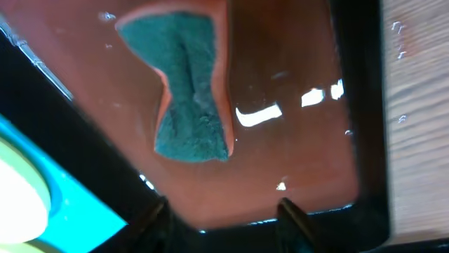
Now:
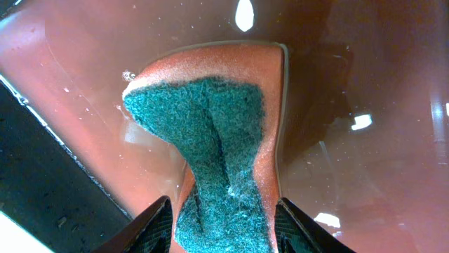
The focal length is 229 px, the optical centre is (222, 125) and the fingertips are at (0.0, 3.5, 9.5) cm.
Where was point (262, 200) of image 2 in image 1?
[218, 110]
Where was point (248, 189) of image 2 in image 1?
[208, 100]
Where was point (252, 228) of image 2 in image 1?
[212, 130]
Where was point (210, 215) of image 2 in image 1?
[183, 115]
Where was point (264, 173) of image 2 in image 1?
[218, 90]
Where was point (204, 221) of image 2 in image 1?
[178, 123]
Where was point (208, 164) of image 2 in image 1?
[179, 72]
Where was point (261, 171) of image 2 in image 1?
[216, 88]
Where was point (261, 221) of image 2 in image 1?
[218, 124]
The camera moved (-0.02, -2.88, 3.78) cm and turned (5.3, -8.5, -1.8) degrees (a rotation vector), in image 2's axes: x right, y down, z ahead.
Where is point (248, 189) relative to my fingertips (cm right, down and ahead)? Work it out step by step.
In image 1: (208, 100)
Lens distortion: small
Corrected for the turn = (208, 100) rotated by (-5.3, 8.5, 1.8) degrees = (243, 121)
Disparity in y = 121 - 189 = -68 px
Pixels from centre = 121 - 125 = -4 px
Depth = (focal length · move down - pixels from centre · move ahead) / disparity = (229 · (-2.88) - (-4) · 3.78) / (-68) = (-659.52 - (-15.12)) / (-68) = -644.4 / (-68) = 9.5 cm
Right of the camera = (x - centre x) · depth / focal length = (248 - 222) · 9.5 / 229 = 1.1 cm
Down from the camera = (y - centre y) · depth / focal length = (189 - 125) · 9.5 / 229 = 2.7 cm
Offset = (right, down, depth) - fingertips = (1.1, 2.7, 9.5) - (0.0, 3.5, 9.5) = (1.1, -0.8, 0.0) cm
If I closed now, would that point be between the fingertips? yes
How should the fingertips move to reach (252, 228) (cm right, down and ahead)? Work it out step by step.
In image 1: (212, 130)
Lens distortion: small
Corrected for the turn = (212, 130) rotated by (-5.3, 8.5, 1.8) degrees = (246, 152)
Disparity in y = 152 - 228 = -76 px
Pixels from centre = 152 - 125 = 27 px
Depth = (focal length · move down - pixels from centre · move ahead) / disparity = (229 · (-2.88) - 27 · 3.78) / (-76) = (-659.52 - 102.06) / (-76) = -761.58 / (-76) = 10.0 cm
Right of the camera = (x - centre x) · depth / focal length = (252 - 222) · 10.0 / 229 = 1.3 cm
Down from the camera = (y - centre y) · depth / focal length = (228 - 125) · 10.0 / 229 = 4.5 cm
Offset = (right, down, depth) - fingertips = (1.3, 4.5, 10.0) - (0.0, 3.5, 9.5) = (1.3, 1.0, 0.5) cm
If I closed now, would that point be between the fingertips? maybe
